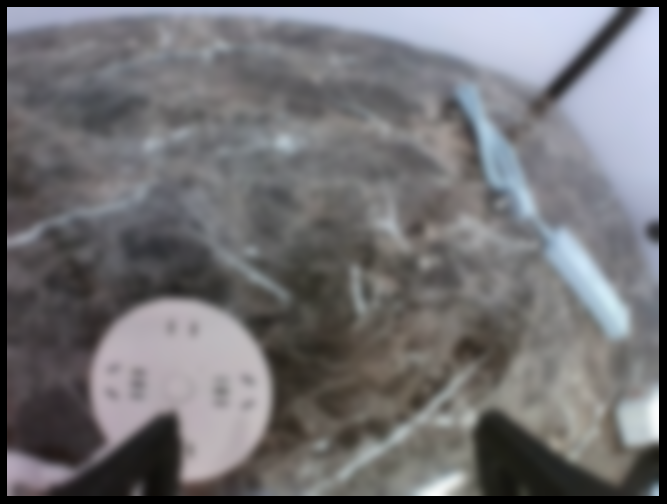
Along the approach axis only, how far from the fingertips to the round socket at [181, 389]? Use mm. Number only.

57

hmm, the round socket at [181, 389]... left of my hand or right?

left

